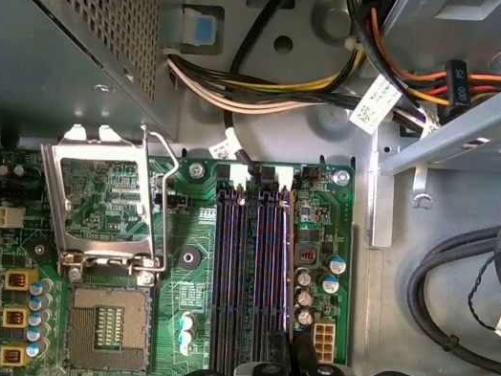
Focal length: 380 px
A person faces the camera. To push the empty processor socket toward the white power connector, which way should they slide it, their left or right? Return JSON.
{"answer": "left"}
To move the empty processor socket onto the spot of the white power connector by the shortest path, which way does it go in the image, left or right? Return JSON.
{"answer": "right"}
